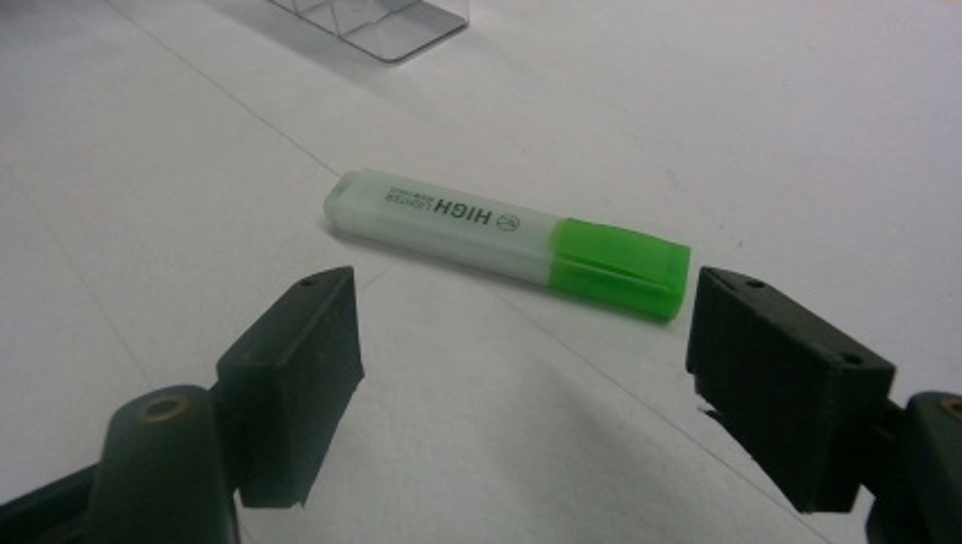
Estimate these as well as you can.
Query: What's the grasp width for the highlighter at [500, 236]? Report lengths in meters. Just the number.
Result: 0.022
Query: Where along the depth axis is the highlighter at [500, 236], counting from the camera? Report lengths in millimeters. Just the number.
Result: 154
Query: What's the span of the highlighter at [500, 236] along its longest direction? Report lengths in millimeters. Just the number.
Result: 117
